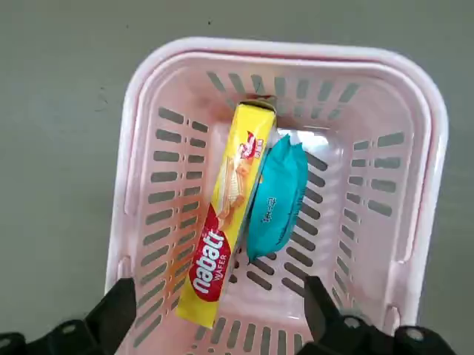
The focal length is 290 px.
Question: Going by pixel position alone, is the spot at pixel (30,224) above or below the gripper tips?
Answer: Above

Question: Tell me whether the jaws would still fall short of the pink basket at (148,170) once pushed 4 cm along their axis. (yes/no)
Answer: Yes

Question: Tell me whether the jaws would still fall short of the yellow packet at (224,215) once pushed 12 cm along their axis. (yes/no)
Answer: No

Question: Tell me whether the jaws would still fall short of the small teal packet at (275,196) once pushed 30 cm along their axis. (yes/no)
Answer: No

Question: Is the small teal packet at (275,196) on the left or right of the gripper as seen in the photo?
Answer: Right

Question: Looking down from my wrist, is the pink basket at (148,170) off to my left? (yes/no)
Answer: Yes

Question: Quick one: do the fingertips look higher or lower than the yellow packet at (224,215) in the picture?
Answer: Lower

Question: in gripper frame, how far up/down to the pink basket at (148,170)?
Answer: Up by 5.4 cm

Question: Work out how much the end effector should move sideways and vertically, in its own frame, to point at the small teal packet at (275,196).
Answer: Right by 4.5 cm; up by 2.3 cm

